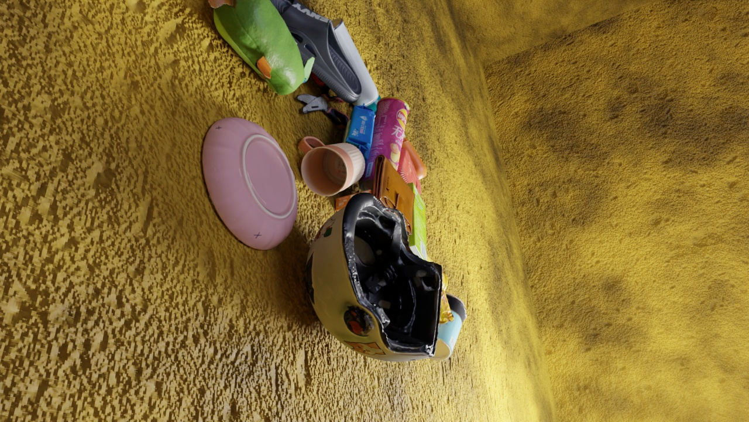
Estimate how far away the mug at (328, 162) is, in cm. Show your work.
Edges: (300, 166), (365, 166)
Actual span parallel to the image plane ≈ 11.2 cm
Span in the image = 365 − 300 = 65 px
Focal length ≈ 540 px
Depth = focal length × actual span ÷ span in the image = 540 × 11.2 ÷ 65 = 93.0 cm
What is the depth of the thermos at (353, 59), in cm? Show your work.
Edges: (342, 20), (367, 107)
Actual span parallel to the image plane ≈ 19.7 cm
Span in the image = √((367 − 342)² + (107 − 20)²) = 91 px
Depth = focal length × actual span ÷ span in the image = 540 × 19.7 ÷ 91 = 116.9 cm
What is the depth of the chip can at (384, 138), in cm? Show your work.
Edges: (392, 97), (371, 189)
Actual span parallel to the image plane ≈ 19.4 cm
Span in the image = √((392 − 371)² + (189 − 97)²) = 94 px
Depth = focal length × actual span ÷ span in the image = 540 × 19.4 ÷ 94 = 111.4 cm
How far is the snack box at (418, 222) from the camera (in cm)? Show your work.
Edges: (414, 185), (416, 254)
Actual span parallel to the image plane ≈ 14.1 cm
Span in the image = √((416 − 414)² + (254 − 185)²) = 69 px
Depth = focal length × actual span ÷ span in the image = 540 × 14.1 ÷ 69 = 110.3 cm
